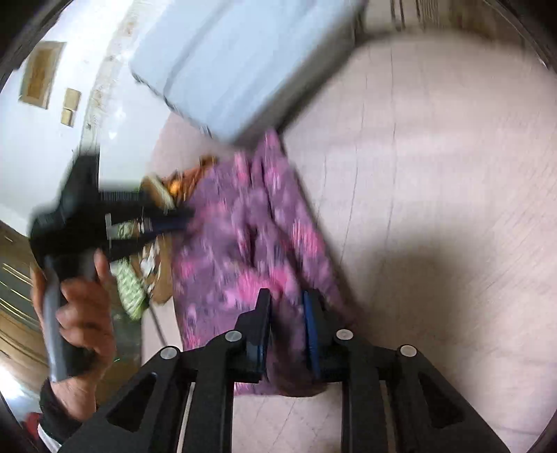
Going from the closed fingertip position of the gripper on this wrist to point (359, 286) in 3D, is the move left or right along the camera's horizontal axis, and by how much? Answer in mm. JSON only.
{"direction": "right", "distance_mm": 41}

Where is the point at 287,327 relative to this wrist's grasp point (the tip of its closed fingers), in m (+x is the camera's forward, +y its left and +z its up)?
(-0.022, -0.002, -0.011)

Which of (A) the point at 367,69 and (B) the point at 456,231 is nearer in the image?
(B) the point at 456,231

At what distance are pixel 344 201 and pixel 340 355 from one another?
9.6 centimetres

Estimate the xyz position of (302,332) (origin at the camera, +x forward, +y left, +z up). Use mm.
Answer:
(102, -10, -48)

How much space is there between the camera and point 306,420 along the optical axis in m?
0.100

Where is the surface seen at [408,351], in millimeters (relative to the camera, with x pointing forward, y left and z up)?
(60, -46, -41)

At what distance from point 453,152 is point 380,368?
10.8 cm

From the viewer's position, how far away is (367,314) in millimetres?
102

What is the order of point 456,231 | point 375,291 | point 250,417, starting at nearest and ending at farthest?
point 456,231 → point 375,291 → point 250,417

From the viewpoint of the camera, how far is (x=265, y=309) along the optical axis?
3.91 inches

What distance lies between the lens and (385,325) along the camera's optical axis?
92mm

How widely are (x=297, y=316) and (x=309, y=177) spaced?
0.113m

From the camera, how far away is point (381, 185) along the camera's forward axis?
0.377ft

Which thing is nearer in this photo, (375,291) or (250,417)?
(375,291)

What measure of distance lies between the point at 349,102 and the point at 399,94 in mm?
54

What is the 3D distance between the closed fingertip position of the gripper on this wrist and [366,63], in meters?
0.232

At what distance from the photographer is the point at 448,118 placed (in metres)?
0.082

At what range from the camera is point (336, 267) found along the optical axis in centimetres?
12.6

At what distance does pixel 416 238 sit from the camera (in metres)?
0.089

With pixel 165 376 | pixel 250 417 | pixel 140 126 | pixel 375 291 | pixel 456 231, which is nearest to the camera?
pixel 165 376

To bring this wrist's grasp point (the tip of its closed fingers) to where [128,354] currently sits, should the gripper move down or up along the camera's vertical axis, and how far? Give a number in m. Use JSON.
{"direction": "down", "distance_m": 0.692}

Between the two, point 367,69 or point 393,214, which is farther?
point 367,69

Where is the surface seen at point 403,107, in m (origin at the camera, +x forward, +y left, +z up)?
(0.110, -0.084, 0.090)

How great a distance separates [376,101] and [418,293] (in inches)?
5.62

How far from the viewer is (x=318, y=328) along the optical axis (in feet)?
0.272

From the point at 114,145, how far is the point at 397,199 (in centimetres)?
97.6
